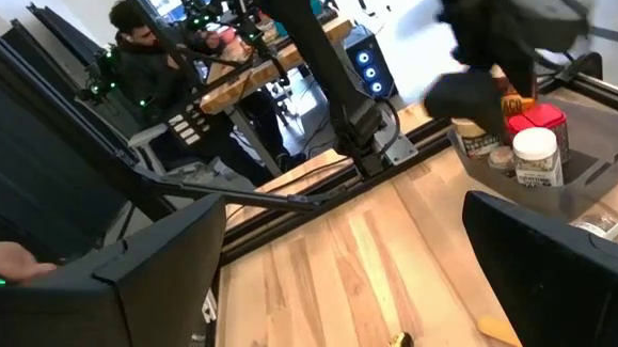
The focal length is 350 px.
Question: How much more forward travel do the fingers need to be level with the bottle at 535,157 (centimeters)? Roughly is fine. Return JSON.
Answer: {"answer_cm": 29}

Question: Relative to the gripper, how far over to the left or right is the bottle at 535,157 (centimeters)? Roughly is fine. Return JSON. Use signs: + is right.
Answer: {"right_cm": 24}

